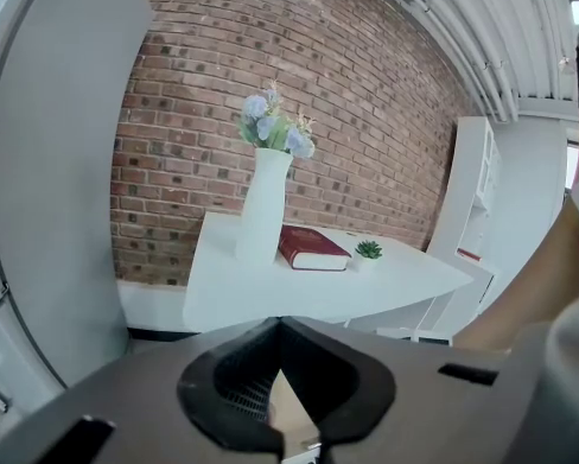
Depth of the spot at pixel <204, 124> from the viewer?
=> ~595 mm
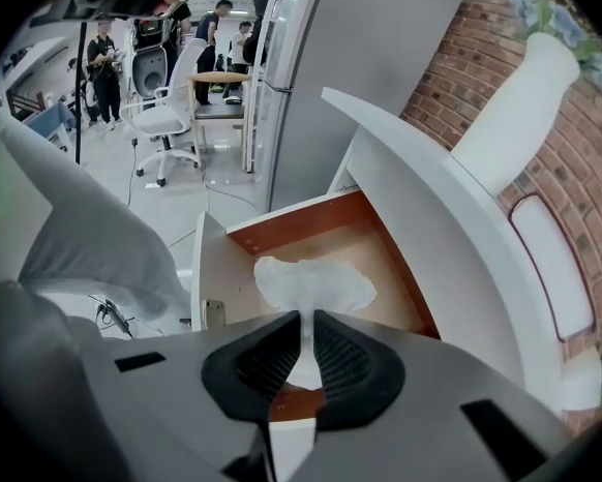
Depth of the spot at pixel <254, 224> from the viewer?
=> ~253 mm
